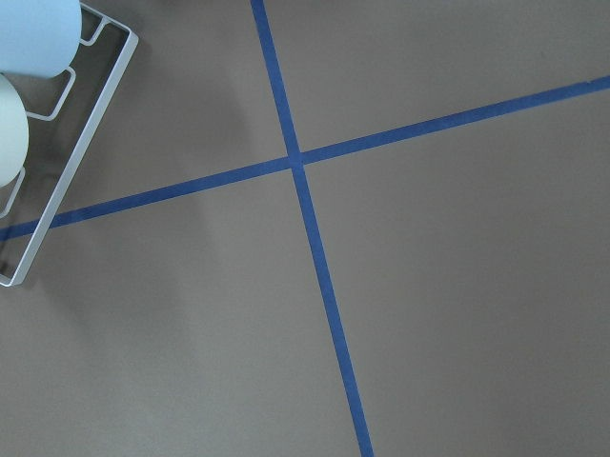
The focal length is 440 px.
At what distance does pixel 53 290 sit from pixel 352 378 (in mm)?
268

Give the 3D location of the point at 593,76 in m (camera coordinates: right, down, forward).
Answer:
(0.231, -0.124, 0.354)

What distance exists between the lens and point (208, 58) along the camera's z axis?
0.373 metres

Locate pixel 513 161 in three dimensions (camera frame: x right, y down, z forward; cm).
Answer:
(16.9, -5.7, 36.1)

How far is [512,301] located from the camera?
36.4 centimetres

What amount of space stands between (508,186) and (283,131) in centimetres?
19.0

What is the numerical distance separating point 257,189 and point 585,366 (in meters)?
0.307

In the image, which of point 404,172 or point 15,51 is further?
point 404,172

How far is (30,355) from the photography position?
1.270ft

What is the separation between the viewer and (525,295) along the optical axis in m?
0.363

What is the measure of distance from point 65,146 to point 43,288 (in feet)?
0.409

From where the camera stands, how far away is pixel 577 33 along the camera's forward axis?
1.157ft

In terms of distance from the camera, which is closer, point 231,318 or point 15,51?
point 15,51

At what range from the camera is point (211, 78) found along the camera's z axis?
1.225 ft

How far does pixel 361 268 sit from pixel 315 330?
0.066 metres

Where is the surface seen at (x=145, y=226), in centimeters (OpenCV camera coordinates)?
(-13.7, -0.4, 37.9)

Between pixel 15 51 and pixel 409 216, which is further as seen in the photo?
pixel 409 216

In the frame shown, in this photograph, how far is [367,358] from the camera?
371 millimetres

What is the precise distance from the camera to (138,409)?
1.258 feet

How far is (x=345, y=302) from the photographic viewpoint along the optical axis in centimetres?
37.1

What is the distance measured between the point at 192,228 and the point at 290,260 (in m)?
0.088
